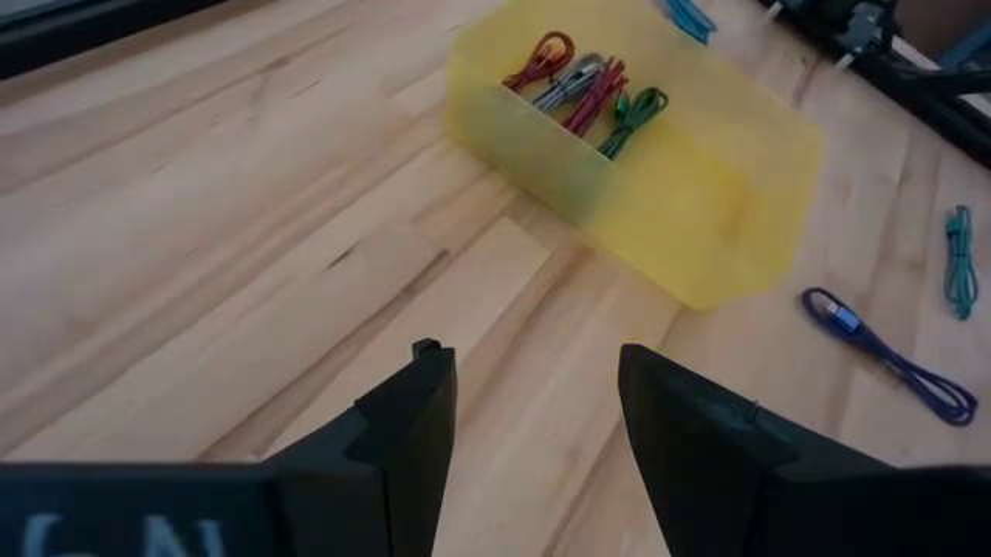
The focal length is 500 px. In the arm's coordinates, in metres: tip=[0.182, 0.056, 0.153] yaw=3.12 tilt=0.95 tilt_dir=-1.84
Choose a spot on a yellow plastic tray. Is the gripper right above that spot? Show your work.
Yellow plastic tray: pixel (740, 200)
Spot straight below the gripper: (412, 497)
Offset right in the picture ≈ 0.261 m
Offset up in the picture ≈ 0.251 m
Picture right, in the arm's axes = (cos(yaw), sin(yaw)) = (cos(3.12), sin(3.12)) = (-1.000, 0.022)
Picture up, in the arm's axes = (-sin(yaw), cos(yaw)) = (-0.022, -1.000)
Move = offset right × picture right + offset up × picture up = 0.261 × (-1.000, 0.022) + 0.251 × (-0.022, -1.000) = (-0.267, -0.245) m
Target = tip + move = (0.182, 0.056) + (-0.267, -0.245) = (-0.085, -0.189) m
Length of the move = √((-0.267)² + (-0.245)²) = 0.362 m
Lined up (within 0.02 m)? 0.362 ≥ 0.02, so no
